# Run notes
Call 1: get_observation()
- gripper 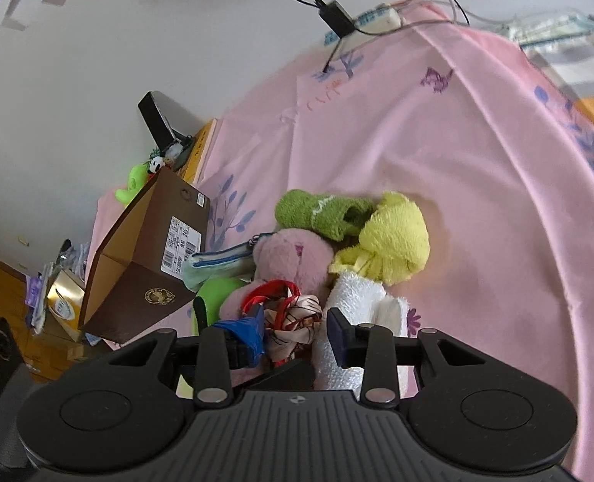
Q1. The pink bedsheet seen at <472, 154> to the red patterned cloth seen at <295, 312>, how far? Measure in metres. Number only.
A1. 0.197

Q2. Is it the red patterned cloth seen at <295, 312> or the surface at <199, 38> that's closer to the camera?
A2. red patterned cloth seen at <295, 312>

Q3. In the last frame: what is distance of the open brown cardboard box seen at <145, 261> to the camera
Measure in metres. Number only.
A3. 0.323

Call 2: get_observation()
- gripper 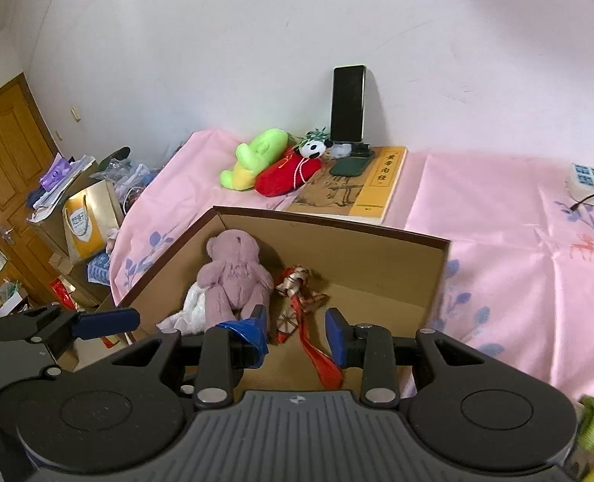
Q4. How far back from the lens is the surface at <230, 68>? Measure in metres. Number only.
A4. 0.642

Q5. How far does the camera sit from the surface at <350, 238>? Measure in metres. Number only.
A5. 0.303

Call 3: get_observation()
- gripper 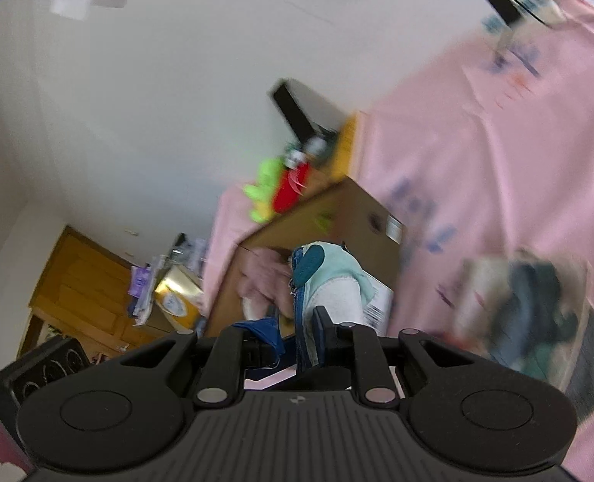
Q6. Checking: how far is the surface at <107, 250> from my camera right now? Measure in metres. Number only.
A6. 2.237

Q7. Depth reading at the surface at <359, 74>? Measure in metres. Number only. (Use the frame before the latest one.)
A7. 0.501

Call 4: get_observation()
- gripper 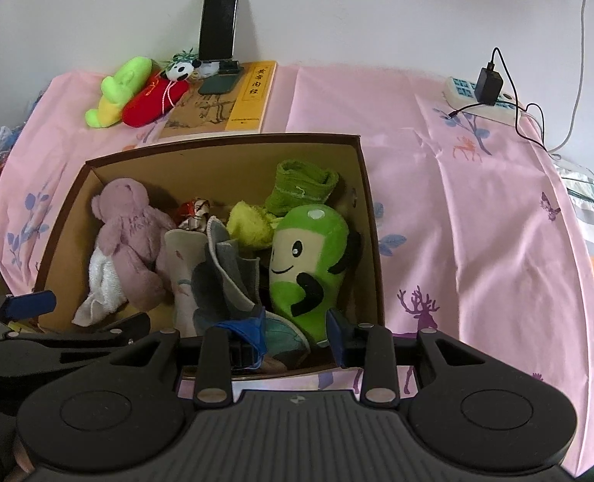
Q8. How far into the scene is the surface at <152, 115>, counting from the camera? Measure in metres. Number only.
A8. 0.483

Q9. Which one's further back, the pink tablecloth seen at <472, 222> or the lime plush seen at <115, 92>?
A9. lime plush

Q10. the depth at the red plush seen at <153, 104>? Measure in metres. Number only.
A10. 0.473

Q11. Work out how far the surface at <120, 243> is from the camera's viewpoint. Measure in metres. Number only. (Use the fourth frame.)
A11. 0.266

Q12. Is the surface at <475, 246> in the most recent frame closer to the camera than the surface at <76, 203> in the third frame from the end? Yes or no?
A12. yes

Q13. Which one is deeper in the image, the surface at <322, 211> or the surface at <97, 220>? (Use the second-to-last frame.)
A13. surface at <97, 220>

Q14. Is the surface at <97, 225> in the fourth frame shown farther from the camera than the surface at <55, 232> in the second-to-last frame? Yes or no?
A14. no

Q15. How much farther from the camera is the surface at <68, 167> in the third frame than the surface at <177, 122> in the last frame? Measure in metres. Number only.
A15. 0.729

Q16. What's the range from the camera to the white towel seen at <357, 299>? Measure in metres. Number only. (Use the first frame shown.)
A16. 0.195

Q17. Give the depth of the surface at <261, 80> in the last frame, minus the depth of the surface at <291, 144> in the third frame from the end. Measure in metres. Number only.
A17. -0.221

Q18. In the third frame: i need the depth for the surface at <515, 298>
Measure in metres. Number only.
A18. 0.177

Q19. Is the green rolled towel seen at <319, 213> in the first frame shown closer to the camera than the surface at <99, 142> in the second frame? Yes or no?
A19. yes

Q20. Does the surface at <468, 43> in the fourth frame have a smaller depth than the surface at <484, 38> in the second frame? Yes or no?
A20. no

